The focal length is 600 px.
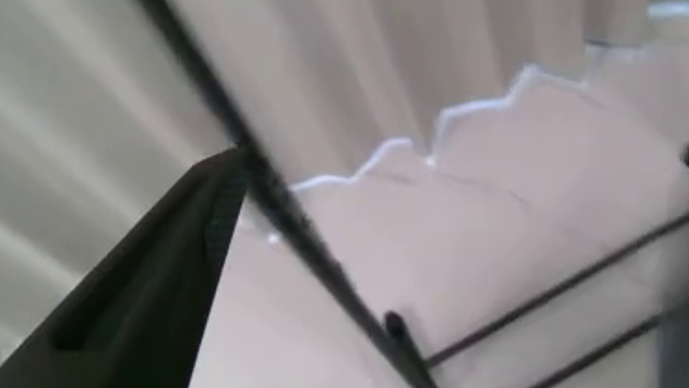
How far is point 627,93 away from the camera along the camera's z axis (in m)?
1.324

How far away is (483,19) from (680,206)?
0.556m

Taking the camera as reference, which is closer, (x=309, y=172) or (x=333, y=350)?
(x=333, y=350)

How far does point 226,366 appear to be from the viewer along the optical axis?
1.255 m

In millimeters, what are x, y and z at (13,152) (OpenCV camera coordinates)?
(-558, -72, 1108)

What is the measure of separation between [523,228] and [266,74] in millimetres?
601

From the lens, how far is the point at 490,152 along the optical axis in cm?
134.8

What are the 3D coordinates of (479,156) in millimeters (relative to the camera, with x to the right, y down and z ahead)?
(313, -86, 1354)

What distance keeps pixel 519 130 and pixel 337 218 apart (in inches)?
18.47

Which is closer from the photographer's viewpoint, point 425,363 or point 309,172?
point 425,363

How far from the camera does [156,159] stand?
1235 mm

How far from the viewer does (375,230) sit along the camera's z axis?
4.377 ft

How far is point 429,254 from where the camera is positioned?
4.119ft

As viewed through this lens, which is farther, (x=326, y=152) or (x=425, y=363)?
(x=326, y=152)

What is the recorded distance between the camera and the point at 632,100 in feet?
4.295

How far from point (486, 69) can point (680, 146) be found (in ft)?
1.501

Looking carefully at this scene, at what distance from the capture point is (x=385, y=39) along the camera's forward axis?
119.1cm

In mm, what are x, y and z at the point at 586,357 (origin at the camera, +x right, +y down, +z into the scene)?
(429, 291, 1019)

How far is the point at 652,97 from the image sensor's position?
1.299 metres

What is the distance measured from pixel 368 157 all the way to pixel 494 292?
0.456 meters

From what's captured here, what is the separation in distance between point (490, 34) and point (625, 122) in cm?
36.6
